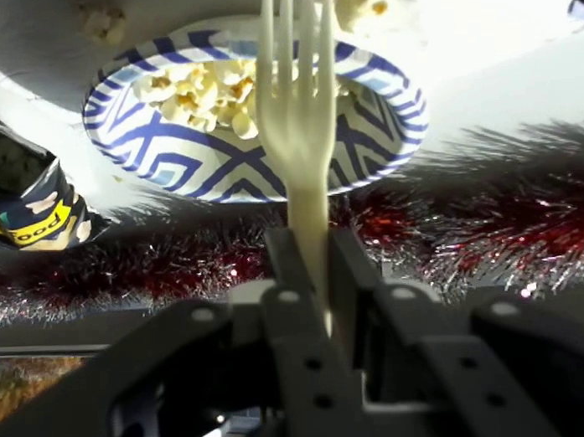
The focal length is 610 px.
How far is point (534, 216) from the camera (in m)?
0.382
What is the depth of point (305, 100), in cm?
17.3
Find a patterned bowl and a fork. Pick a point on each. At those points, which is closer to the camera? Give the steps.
Patterned bowl: pixel (209, 166), depth ≈ 33.2 cm
Fork: pixel (294, 105), depth ≈ 17.4 cm
Comparison: 17.4 < 33.2
Answer: fork
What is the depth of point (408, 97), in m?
0.230
